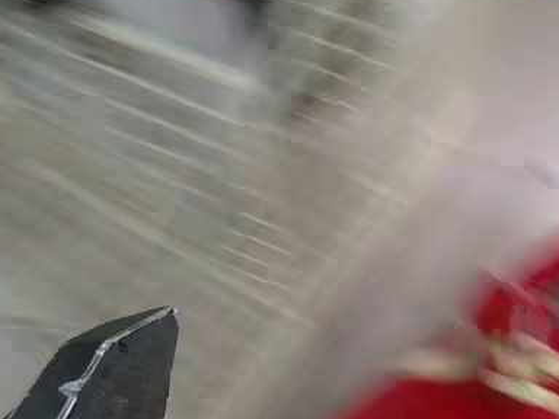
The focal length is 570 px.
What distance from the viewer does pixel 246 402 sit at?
24.0 cm

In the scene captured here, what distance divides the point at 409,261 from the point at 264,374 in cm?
8.8

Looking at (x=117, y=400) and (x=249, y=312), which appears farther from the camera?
(x=249, y=312)

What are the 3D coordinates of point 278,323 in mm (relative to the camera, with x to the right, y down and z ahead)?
(0, 53, 261)

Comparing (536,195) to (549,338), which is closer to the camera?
(549,338)

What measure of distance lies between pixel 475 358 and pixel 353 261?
0.096 metres

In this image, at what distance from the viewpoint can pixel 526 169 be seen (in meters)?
0.296

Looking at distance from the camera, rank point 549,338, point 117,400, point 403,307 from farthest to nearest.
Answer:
point 403,307 → point 549,338 → point 117,400

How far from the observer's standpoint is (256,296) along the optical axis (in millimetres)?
272

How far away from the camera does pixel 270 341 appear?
0.840ft

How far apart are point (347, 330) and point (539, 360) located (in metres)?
0.094

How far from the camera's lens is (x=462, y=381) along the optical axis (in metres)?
0.186

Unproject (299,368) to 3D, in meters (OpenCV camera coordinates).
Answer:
(0.008, 0.070, 0.245)

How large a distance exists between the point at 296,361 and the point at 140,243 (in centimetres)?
10.7

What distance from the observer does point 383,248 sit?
0.278 metres

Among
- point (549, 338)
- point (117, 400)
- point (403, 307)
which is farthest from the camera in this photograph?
point (403, 307)

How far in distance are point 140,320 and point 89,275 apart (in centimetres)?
21.8

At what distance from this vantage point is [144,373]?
88mm

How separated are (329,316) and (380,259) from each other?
0.039m

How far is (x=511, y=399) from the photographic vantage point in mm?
175

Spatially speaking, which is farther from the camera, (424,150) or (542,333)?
(424,150)

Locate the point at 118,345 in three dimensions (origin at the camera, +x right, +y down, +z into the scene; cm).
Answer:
(-2.2, 1.9, 8.0)

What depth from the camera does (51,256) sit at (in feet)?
1.001
